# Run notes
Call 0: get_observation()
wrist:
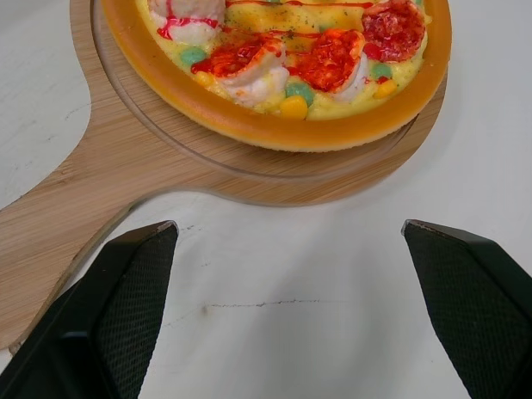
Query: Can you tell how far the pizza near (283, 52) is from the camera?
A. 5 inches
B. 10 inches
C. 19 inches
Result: A
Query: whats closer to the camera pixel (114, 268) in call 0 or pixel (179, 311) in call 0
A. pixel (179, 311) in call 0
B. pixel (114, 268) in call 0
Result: B
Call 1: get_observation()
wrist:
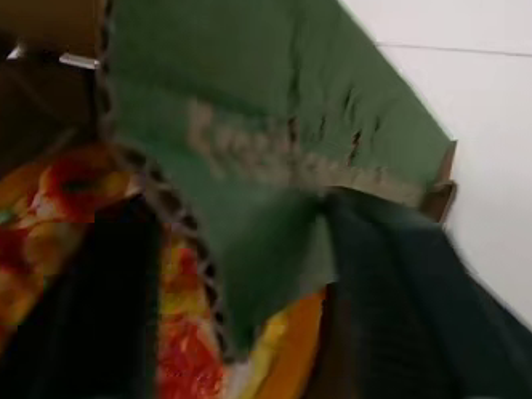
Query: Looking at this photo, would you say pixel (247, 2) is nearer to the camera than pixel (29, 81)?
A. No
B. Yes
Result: B
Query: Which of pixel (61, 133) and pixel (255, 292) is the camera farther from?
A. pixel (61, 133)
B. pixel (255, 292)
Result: A
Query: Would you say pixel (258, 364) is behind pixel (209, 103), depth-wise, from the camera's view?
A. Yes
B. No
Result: A
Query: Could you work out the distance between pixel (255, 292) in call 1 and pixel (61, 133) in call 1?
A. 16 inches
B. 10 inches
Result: B
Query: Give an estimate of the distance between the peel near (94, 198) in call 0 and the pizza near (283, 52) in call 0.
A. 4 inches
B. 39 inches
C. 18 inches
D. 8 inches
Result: A
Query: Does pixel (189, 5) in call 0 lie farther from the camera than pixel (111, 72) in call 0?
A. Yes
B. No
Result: B
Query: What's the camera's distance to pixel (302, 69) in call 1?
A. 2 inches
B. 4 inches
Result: B
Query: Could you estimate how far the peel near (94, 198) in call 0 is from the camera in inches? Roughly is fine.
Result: 6 inches
